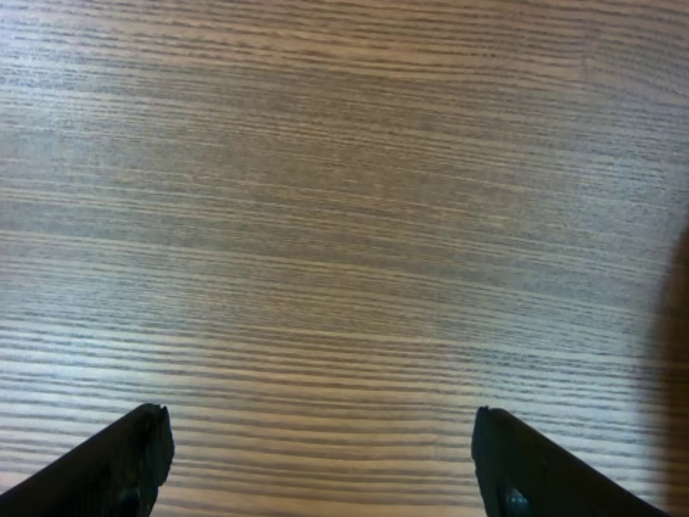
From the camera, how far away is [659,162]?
0.210m

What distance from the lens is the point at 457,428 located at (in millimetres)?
248

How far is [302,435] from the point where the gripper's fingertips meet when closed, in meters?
0.164

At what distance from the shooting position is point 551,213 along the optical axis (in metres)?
0.215

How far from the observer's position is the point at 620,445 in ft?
0.836

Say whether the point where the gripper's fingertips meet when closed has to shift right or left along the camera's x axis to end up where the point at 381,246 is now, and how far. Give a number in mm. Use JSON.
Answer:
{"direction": "right", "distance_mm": 22}

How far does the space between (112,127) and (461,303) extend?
17.8cm

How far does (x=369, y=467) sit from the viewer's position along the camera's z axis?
10.01 inches

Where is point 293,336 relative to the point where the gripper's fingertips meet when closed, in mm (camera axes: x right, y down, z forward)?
(-20, 4, 135)

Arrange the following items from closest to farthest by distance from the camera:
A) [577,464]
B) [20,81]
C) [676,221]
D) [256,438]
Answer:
[577,464]
[20,81]
[676,221]
[256,438]

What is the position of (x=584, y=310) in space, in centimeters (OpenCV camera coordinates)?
(11.6, 2.5, 23.0)

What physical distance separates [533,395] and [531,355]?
0.023m

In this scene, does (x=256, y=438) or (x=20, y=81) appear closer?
(x=20, y=81)

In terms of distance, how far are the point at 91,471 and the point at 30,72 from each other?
192mm

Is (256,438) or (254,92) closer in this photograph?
(254,92)

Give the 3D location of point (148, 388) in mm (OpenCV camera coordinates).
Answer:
(-101, 67, 235)

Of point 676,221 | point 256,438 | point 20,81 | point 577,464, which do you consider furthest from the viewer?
point 256,438

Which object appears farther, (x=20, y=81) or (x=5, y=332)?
(x=5, y=332)

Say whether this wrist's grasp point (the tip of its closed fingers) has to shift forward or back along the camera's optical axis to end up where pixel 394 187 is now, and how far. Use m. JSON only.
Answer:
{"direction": "forward", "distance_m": 0.114}

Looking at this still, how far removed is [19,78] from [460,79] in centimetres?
18.6

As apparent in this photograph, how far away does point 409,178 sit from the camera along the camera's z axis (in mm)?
208

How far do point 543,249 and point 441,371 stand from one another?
7.7 cm

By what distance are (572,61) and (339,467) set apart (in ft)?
0.741

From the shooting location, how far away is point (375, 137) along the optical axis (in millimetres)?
202

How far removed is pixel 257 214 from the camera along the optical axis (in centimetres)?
21.0

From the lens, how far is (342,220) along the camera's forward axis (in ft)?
0.698

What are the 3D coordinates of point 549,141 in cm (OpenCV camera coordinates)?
(8.9, -5.1, 20.6)
